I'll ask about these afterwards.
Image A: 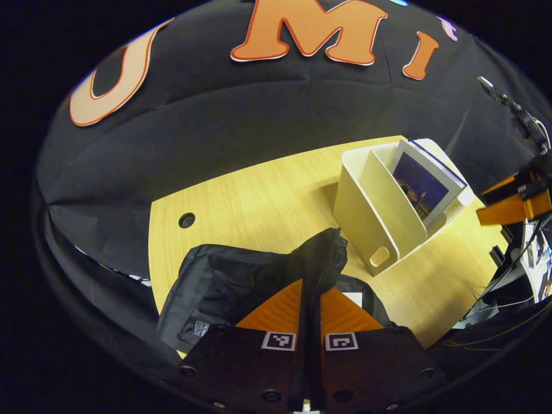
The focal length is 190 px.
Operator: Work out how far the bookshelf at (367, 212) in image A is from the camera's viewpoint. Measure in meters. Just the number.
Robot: 0.29
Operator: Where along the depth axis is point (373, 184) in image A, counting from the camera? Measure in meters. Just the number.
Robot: 0.37
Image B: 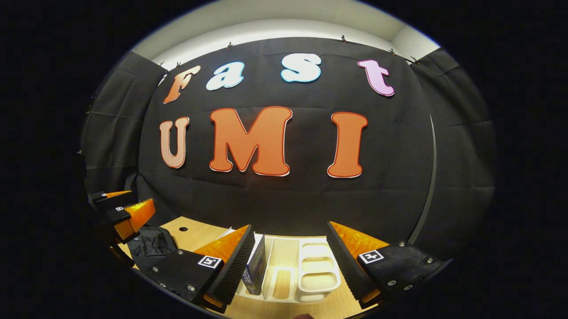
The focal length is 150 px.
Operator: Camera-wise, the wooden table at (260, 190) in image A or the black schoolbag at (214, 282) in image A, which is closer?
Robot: black schoolbag
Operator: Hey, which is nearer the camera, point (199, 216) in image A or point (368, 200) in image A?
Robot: point (368, 200) in image A
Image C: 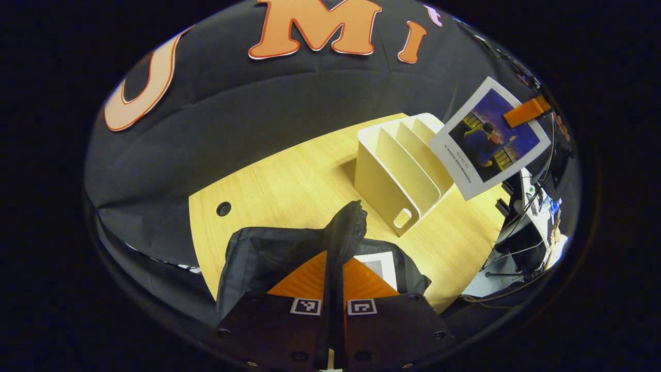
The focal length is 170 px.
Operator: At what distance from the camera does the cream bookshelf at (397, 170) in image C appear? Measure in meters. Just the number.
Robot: 0.39
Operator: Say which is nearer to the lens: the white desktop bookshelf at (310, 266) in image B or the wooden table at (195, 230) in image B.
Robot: white desktop bookshelf
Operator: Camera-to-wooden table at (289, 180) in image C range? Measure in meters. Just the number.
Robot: 0.50
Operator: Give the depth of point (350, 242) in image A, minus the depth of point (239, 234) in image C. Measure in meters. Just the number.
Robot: 0.07
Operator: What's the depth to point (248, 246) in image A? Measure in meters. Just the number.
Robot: 0.43
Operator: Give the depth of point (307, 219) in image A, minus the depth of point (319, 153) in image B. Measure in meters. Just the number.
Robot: -0.10
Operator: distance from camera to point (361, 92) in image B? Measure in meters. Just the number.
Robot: 0.50
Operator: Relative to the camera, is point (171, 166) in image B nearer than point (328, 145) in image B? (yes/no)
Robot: No.
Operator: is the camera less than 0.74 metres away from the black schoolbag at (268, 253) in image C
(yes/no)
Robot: Yes.
